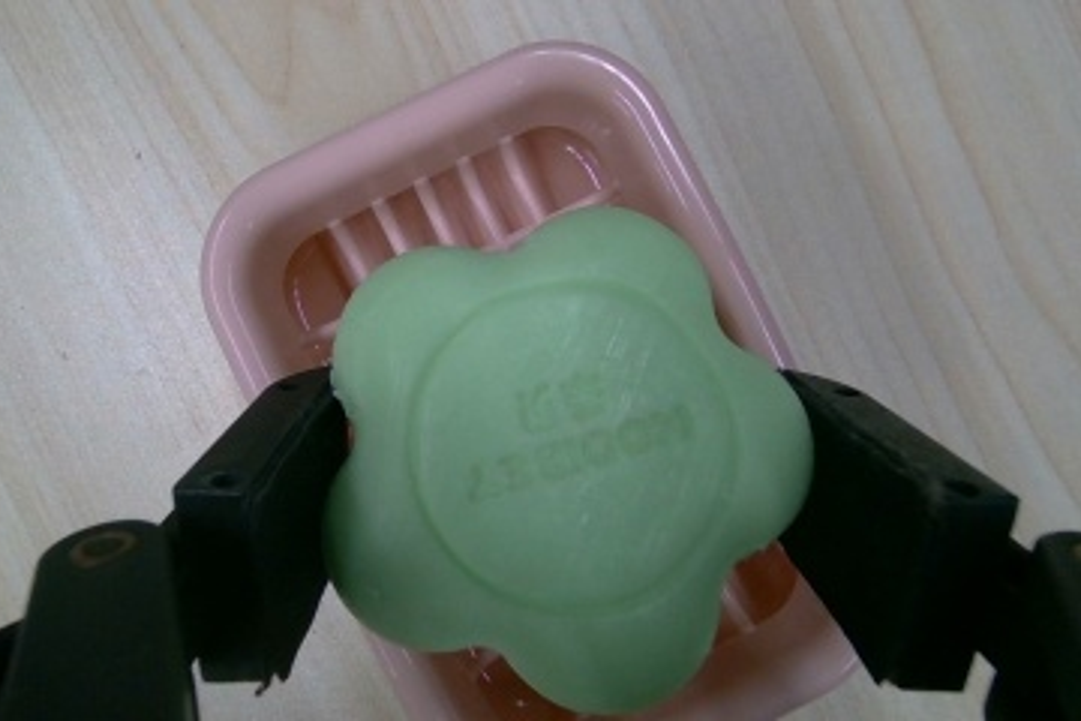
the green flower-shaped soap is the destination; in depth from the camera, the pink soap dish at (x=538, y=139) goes closer
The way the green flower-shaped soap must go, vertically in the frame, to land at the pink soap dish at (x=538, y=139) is up.
